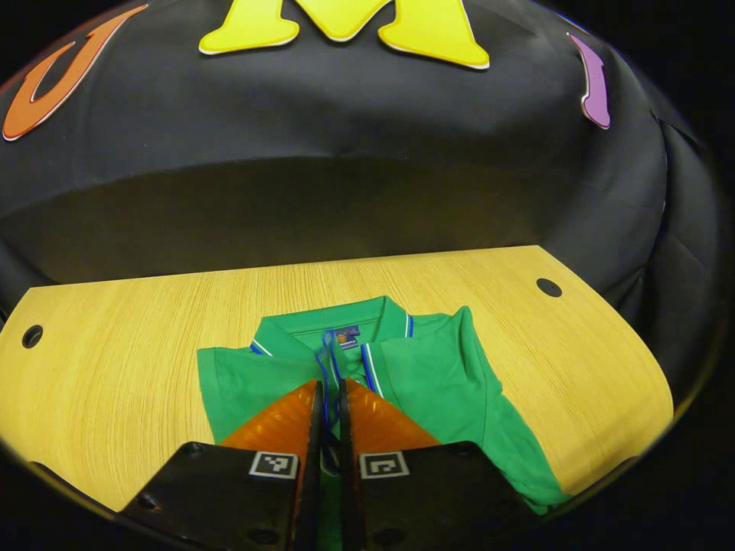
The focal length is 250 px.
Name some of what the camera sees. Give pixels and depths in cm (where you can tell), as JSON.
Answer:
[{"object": "wooden table", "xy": [114, 352]}, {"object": "green polo shirt", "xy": [443, 375], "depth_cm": 18.6}]

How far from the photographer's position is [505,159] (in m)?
0.288

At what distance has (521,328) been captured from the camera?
0.882 ft

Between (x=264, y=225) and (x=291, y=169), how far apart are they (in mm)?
85

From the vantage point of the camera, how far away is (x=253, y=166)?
217 mm

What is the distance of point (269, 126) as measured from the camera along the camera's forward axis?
0.190 m

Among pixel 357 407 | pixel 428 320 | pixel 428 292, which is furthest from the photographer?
pixel 428 292

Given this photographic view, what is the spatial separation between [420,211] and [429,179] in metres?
0.054

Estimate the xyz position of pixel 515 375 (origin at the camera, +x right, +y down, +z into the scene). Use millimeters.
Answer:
(162, 117, 206)

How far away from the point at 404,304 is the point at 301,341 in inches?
5.28

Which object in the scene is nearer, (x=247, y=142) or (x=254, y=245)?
(x=247, y=142)

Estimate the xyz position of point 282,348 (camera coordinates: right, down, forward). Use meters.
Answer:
(-0.073, 0.073, 0.196)

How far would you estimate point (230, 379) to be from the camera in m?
0.155

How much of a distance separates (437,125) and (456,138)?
3.5cm

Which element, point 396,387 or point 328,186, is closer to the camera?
point 396,387

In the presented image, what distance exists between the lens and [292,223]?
284 millimetres

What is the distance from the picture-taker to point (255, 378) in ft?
0.530

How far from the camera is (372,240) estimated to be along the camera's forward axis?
340 millimetres
